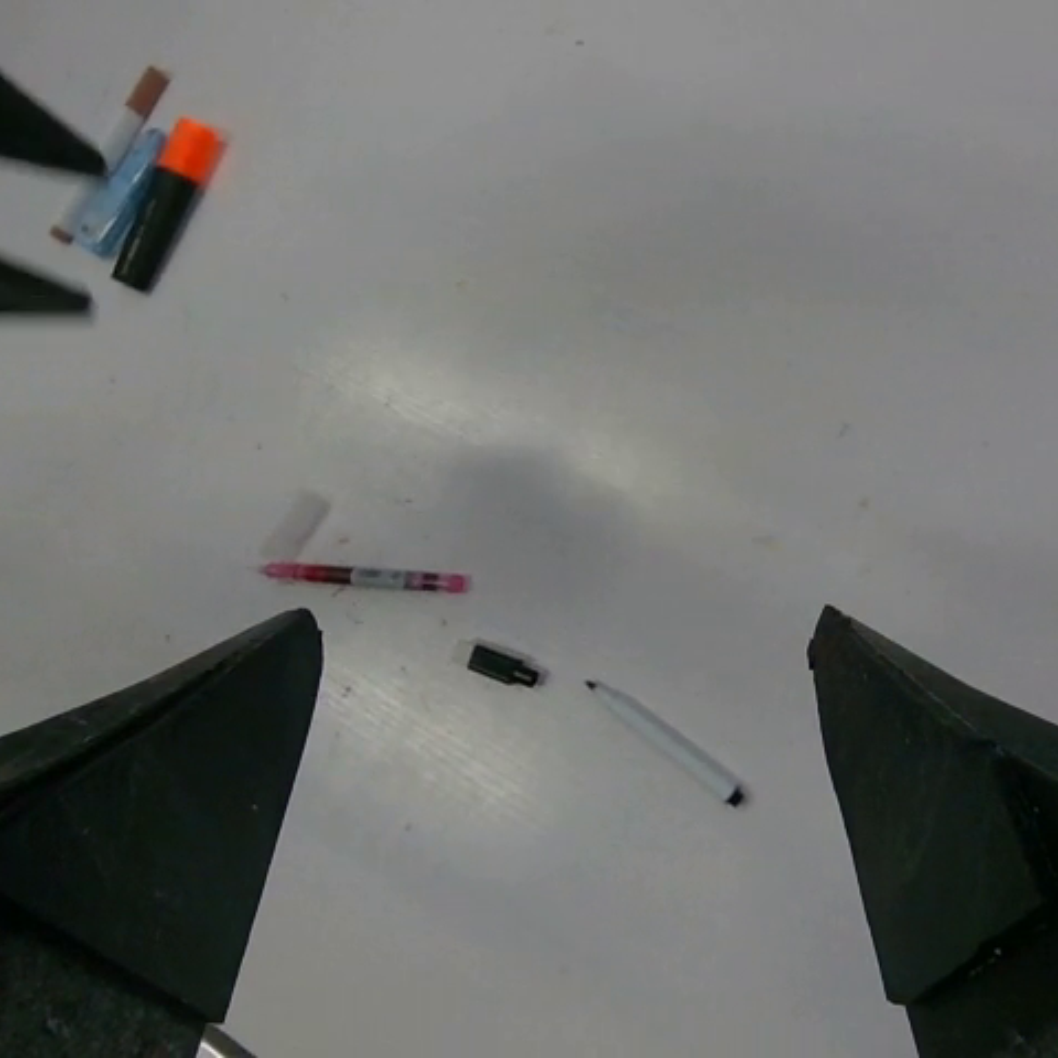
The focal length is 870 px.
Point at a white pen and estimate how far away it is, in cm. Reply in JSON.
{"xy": [642, 721], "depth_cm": 40.4}
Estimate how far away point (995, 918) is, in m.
0.08
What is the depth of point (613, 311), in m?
0.44
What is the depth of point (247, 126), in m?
0.52
